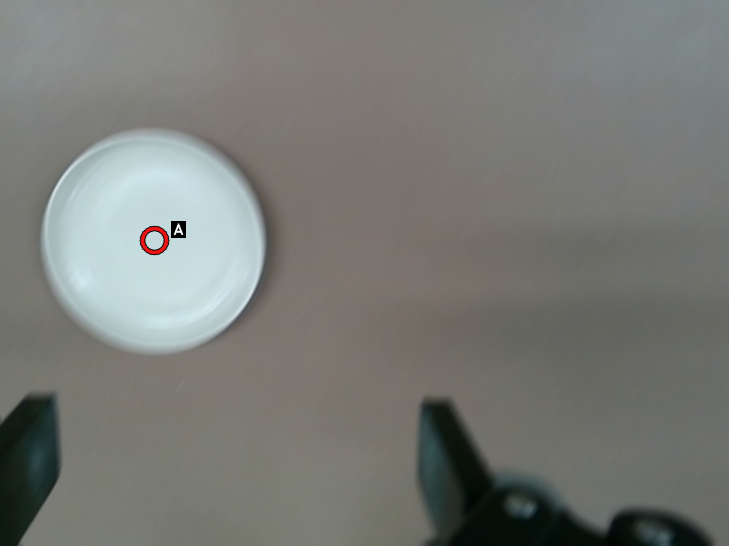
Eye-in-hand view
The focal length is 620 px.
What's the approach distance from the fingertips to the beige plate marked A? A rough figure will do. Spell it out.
four hundred millimetres
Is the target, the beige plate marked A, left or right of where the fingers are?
left
